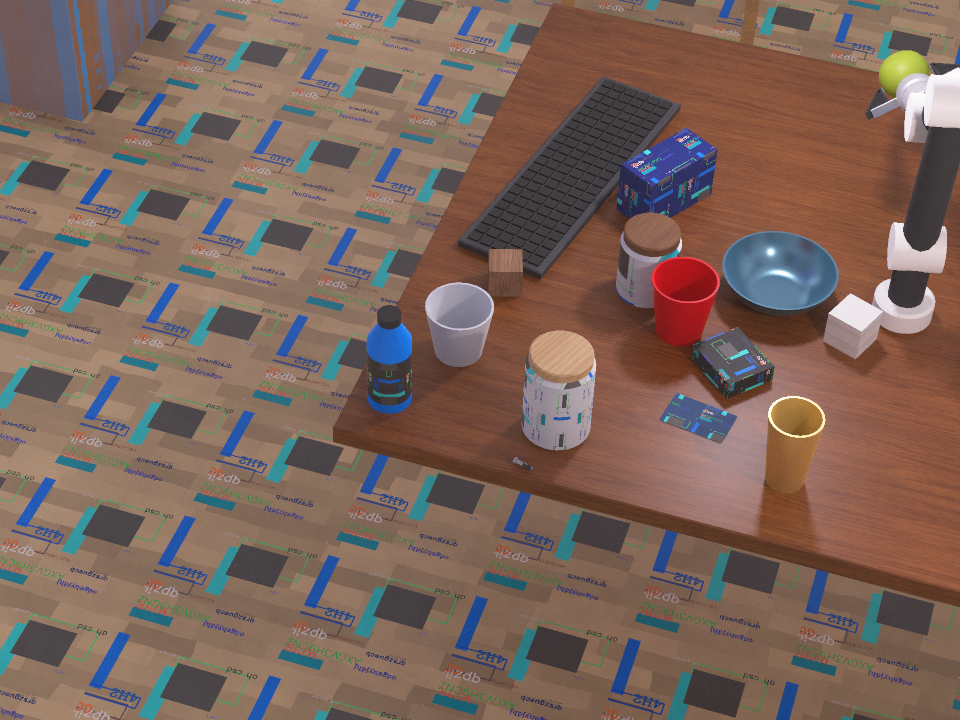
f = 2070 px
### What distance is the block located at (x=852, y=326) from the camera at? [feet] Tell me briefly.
The estimated depth of the block located at (x=852, y=326) from the camera is 8.8 feet.

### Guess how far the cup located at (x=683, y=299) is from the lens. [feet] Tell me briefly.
Looking through the camera, the cup located at (x=683, y=299) is about 9.0 feet away.

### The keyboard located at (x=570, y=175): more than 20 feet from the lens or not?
No

